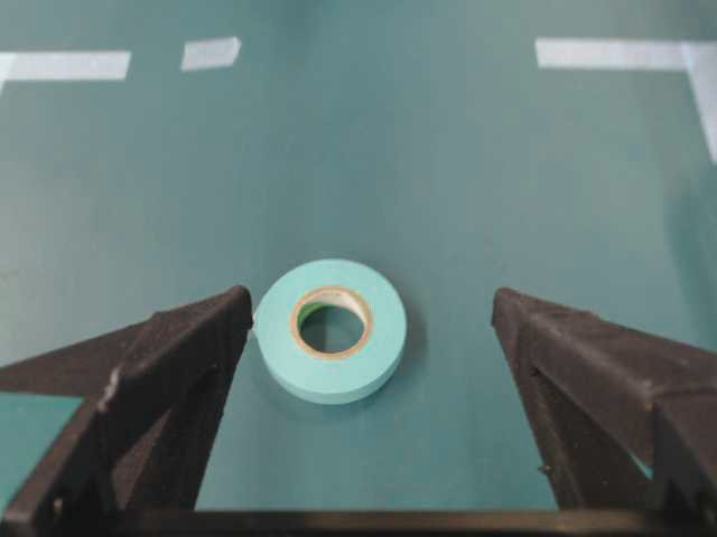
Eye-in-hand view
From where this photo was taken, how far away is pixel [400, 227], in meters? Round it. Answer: Estimated at 0.29 m.
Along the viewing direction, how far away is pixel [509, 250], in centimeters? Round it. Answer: I'd estimate 29 cm.
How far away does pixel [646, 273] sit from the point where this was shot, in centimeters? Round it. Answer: 28 cm from the camera.
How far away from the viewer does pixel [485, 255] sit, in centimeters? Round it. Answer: Looks like 29 cm.
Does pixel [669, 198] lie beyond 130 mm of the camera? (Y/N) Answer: Y
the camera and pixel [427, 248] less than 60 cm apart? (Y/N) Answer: Y
